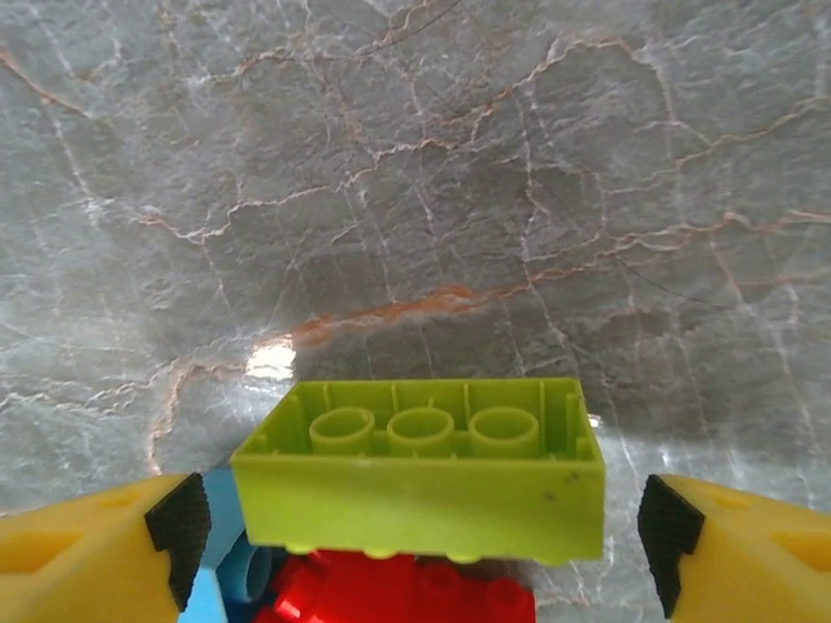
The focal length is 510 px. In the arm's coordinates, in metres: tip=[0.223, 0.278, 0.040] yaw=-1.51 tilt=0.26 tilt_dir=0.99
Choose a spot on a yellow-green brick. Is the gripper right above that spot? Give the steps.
Yellow-green brick: at (422, 474)
Where the gripper would land: (422, 498)
Gap right in the image ≈ 0.001 m
Gap up in the image ≈ 0.010 m
Image right, in the arm's axes = (cos(yaw), sin(yaw)) = (cos(-1.51), sin(-1.51)) = (0.061, -0.998)
Image up, in the arm's axes = (-sin(yaw), cos(yaw)) = (0.998, 0.061)
Move = gap right × image right + gap up × image up = 0.001 × (0.061, -0.998) + 0.010 × (0.998, 0.061) = (0.010, 0.000) m
New position = tip + move = (0.223, 0.278) + (0.010, 0.000) = (0.233, 0.278) m
Distance to move = √(0.010² + 0.000²) = 0.010 m
Lined up (within 0.02 m)? 0.010 < 0.02, so yes
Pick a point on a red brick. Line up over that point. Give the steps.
Red brick: at (416, 604)
Where the gripper would land: (422, 498)
Gap right in the image ≈ -0.003 m
Gap up in the image ≈ -0.034 m
Image right, in the arm's axes = (cos(yaw), sin(yaw)) = (cos(-1.51), sin(-1.51)) = (0.061, -0.998)
Image up, in the arm's axes = (-sin(yaw), cos(yaw)) = (0.998, 0.061)
Move = gap right × image right + gap up × image up = -0.003 × (0.061, -0.998) + (-0.034) × (0.998, 0.061) = (-0.034, 0.001) m
New position = tip + move = (0.223, 0.278) + (-0.034, 0.001) = (0.189, 0.279) m
Distance to move = √((-0.034)² + 0.001²) = 0.034 m
Lined up already (within 0.02 m)? 0.034 ≥ 0.02, so no
